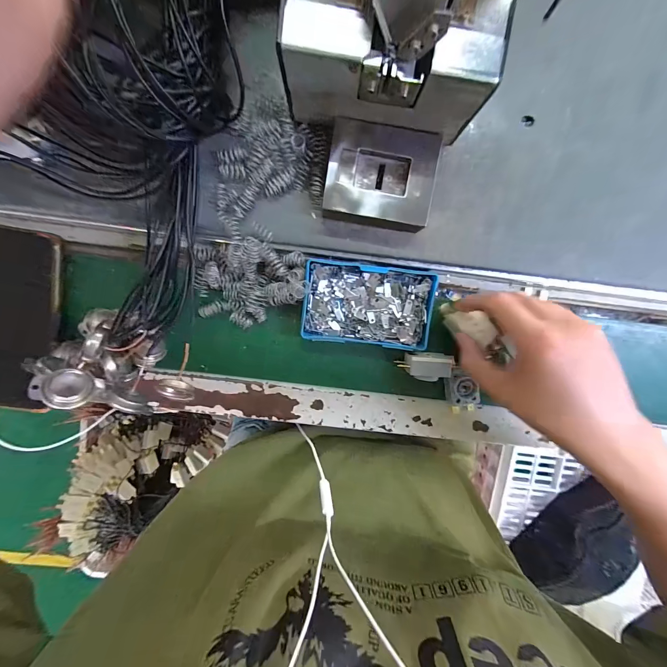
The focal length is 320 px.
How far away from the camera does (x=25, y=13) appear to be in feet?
0.368

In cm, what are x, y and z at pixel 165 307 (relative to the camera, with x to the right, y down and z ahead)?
(-14.6, -2.2, 27.5)

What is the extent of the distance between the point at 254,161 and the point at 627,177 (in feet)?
0.990

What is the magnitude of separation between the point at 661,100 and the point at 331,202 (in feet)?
0.913

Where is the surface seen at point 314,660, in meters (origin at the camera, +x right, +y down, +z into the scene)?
(-0.010, 0.168, 0.163)

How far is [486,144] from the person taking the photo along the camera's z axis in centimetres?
25.8

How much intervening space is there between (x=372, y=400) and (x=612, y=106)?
31.7cm

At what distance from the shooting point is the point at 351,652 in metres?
0.173

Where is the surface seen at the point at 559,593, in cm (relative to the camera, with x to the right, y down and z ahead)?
(36.9, 42.4, 51.6)

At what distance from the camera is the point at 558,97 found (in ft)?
0.830

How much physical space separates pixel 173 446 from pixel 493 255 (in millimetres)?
692

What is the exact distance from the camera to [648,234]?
0.265 metres

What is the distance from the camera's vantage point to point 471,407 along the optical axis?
1.027 ft

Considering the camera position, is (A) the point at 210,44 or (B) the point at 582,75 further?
(B) the point at 582,75

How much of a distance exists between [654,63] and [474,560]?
417 millimetres

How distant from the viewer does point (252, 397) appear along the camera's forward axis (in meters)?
0.311

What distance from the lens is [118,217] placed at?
264 mm

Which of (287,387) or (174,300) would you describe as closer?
(174,300)

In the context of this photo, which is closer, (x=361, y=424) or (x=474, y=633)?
(x=474, y=633)

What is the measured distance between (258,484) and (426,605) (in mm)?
162

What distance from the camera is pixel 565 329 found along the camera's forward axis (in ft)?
0.672

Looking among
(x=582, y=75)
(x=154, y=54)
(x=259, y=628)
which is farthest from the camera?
(x=582, y=75)

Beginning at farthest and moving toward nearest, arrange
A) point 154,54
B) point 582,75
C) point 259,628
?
point 582,75
point 154,54
point 259,628
